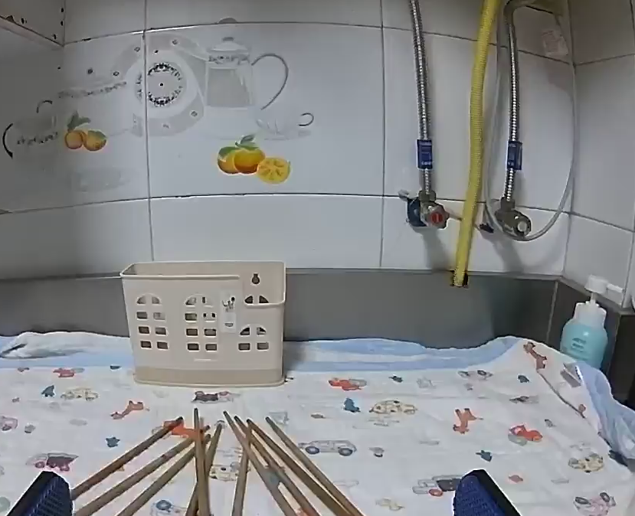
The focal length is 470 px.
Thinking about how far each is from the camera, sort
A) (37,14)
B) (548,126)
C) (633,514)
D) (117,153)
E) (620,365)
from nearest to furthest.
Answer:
1. (633,514)
2. (37,14)
3. (620,365)
4. (117,153)
5. (548,126)

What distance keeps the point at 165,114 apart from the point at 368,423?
485 millimetres

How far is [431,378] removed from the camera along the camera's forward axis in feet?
1.96

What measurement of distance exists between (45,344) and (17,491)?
321 mm

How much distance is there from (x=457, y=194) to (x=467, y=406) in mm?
314

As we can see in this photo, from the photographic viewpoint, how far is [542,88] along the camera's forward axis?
65.9 cm

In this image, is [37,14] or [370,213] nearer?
[37,14]

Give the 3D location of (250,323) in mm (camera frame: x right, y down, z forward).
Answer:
(-78, 76, 546)

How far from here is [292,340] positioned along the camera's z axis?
685mm

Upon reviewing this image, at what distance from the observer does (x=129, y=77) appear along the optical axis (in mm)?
603

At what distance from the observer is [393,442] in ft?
1.49

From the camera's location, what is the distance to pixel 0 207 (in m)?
0.61

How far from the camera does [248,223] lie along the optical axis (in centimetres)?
66.9

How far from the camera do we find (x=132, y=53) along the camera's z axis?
0.59 m

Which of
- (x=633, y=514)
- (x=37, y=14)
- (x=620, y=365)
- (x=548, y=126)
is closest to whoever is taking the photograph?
(x=633, y=514)

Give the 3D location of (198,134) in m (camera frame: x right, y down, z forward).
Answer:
(-0.160, -0.177, 0.633)

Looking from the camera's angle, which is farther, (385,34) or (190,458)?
(385,34)

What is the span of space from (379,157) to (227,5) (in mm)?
308

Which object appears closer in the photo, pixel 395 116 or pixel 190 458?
pixel 190 458

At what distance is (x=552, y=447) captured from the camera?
17.26 inches

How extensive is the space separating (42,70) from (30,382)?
1.503ft

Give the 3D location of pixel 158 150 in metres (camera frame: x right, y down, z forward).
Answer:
(-0.218, -0.158, 0.631)

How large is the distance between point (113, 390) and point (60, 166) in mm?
342
